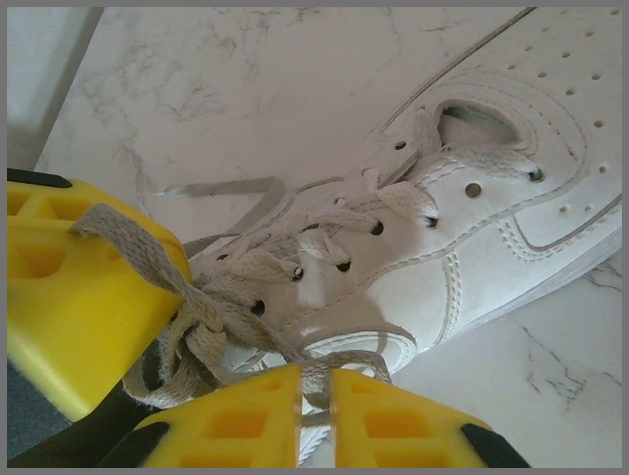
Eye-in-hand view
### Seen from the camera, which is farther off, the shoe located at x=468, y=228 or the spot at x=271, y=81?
The spot at x=271, y=81.

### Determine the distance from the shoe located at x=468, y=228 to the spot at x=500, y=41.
Approximately 0.067 meters.

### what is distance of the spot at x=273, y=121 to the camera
Approximately 0.247 meters.

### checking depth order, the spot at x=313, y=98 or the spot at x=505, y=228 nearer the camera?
The spot at x=505, y=228.

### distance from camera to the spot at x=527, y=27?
Approximately 0.115 meters.

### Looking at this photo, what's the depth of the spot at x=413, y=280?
Approximately 0.103 meters.

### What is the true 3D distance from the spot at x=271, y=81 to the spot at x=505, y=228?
Approximately 0.205 meters.

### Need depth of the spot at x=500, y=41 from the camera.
Approximately 0.120 meters.

